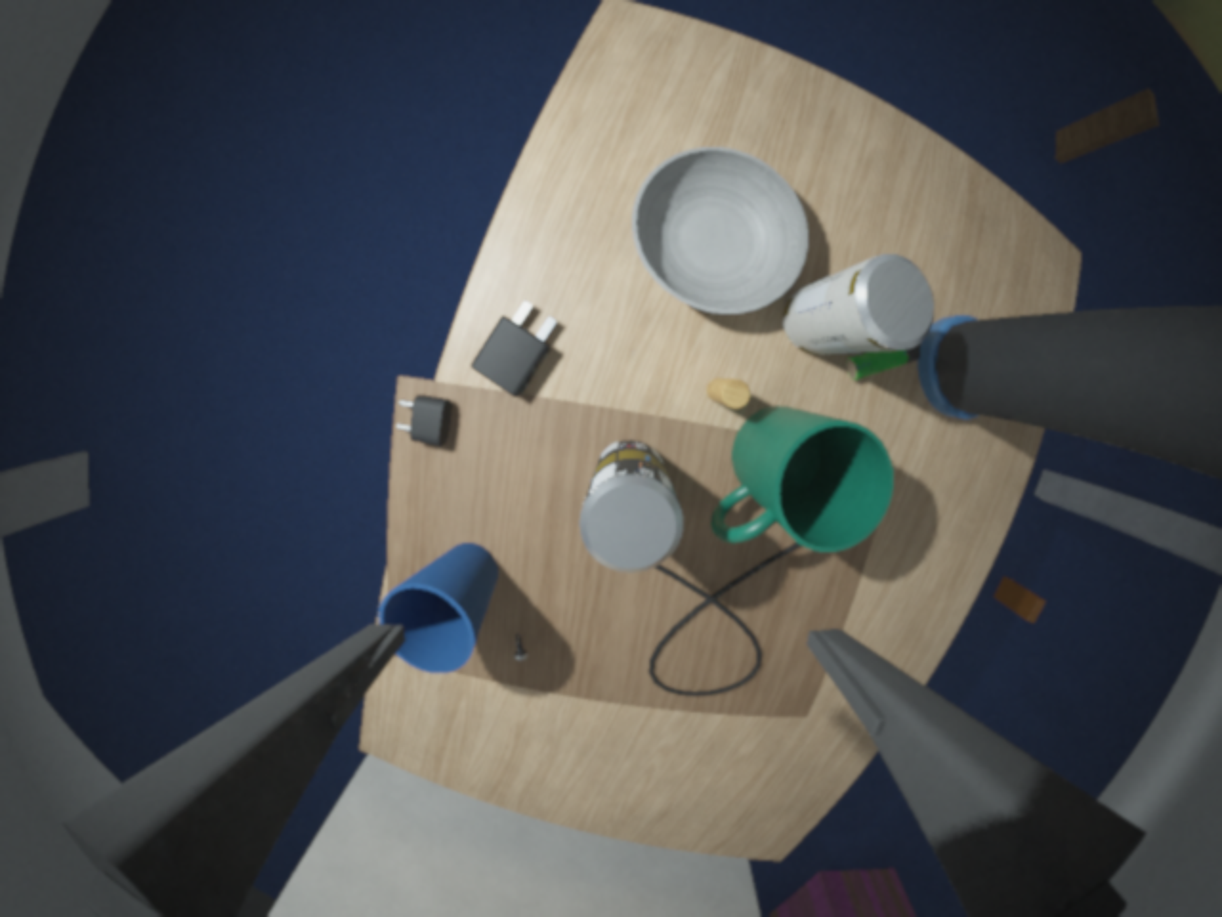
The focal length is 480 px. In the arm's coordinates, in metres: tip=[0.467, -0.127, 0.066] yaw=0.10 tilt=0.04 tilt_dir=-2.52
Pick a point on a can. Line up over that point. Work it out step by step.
Can: pixel (631, 509)
Spot straight below the gripper: (617, 493)
Offset right in the picture ≈ 0.007 m
Offset up in the picture ≈ -0.008 m
Picture right, in the arm's axes = (cos(yaw), sin(yaw)) = (cos(0.10), sin(0.10)) = (0.995, 0.100)
Picture up, in the arm's axes = (-sin(yaw), cos(yaw)) = (-0.100, 0.995)
Move = offset right * picture right + offset up * picture up = 0.007 * (0.995, 0.100) + (-0.008) * (-0.100, 0.995) = (0.008, -0.007) m
Goal = tip + move = (0.467, -0.127) + (0.008, -0.007) = (0.475, -0.134) m
Distance to move = sqrt(0.008^2 + (-0.007)^2) = 0.011 m
Lined up before moving (within 0.02 m)? 0.011 < 0.02, so yes
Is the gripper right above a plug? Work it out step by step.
Plug: pixel (512, 352)
Spot straight below the gripper: (617, 493)
Offset right in the picture ≈ -0.079 m
Offset up in the picture ≈ 0.073 m
Picture right, in the arm's axes = (cos(yaw), sin(yaw)) = (cos(0.10), sin(0.10)) = (0.995, 0.100)
Picture up, in the arm's axes = (-sin(yaw), cos(yaw)) = (-0.100, 0.995)
Move = offset right * picture right + offset up * picture up = -0.079 * (0.995, 0.100) + 0.073 * (-0.100, 0.995) = (-0.086, 0.065) m
Goal = tip + move = (0.467, -0.127) + (-0.086, 0.065) = (0.381, -0.062) m
Distance to move = sqrt((-0.086)^2 + 0.065^2) = 0.108 m
Lined up (within 0.02 m)? 0.108 >= 0.02, so no
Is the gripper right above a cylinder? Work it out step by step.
Cylinder: pixel (728, 392)
Spot straight below the gripper: (617, 493)
Offset right in the picture ≈ 0.068 m
Offset up in the picture ≈ 0.048 m
Picture right, in the arm's axes = (cos(yaw), sin(yaw)) = (cos(0.10), sin(0.10)) = (0.995, 0.100)
Picture up, in the arm's axes = (-sin(yaw), cos(yaw)) = (-0.100, 0.995)
Move = offset right * picture right + offset up * picture up = 0.068 * (0.995, 0.100) + 0.048 * (-0.100, 0.995) = (0.063, 0.055) m
Goal = tip + move = (0.467, -0.127) + (0.063, 0.055) = (0.530, -0.072) m
Distance to move = sqrt(0.063^2 + 0.055^2) = 0.084 m
Lined up (within 0.02 m)? 0.084 >= 0.02, so no
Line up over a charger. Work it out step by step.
Charger: pixel (428, 419)
Spot straight below the gripper: (617, 493)
Offset right in the picture ≈ -0.145 m
Offset up in the picture ≈ 0.025 m
Picture right, in the arm's axes = (cos(yaw), sin(yaw)) = (cos(0.10), sin(0.10)) = (0.995, 0.100)
Picture up, in the arm's axes = (-sin(yaw), cos(yaw)) = (-0.100, 0.995)
Move = offset right * picture right + offset up * picture up = -0.145 * (0.995, 0.100) + 0.025 * (-0.100, 0.995) = (-0.147, 0.010) m
Goal = tip + move = (0.467, -0.127) + (-0.147, 0.010) = (0.320, -0.117) m
Distance to move = sqrt((-0.147)^2 + 0.010^2) = 0.147 m
Lined up before moving (within 0.02 m)? 0.147 >= 0.02, so no
